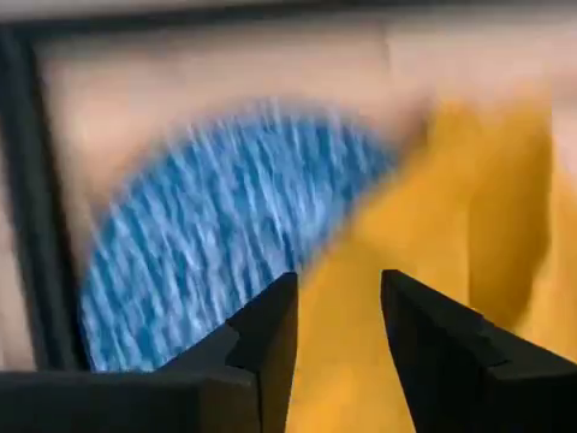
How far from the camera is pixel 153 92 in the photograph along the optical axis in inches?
9.10

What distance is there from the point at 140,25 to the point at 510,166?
240mm

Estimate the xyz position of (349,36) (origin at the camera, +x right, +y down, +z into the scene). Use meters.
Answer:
(0.038, -0.112, 0.242)

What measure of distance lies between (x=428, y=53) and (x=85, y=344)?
270 millimetres

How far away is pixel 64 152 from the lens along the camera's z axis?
8.94 inches

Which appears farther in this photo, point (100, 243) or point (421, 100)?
point (421, 100)

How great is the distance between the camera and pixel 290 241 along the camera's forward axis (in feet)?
0.764

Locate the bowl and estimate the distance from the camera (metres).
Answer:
[195,254], 0.226 metres

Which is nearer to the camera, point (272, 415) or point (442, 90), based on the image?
point (272, 415)

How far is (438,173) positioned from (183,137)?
155 millimetres

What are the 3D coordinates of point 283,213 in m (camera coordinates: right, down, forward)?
(-0.003, -0.002, 0.232)

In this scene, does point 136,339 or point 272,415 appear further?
point 136,339

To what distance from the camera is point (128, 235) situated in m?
0.218

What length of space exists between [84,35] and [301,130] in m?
0.135

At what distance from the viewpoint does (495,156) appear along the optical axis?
0.239 metres

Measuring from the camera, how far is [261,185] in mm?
230

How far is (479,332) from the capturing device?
0.217 ft

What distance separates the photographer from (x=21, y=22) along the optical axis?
22.1cm
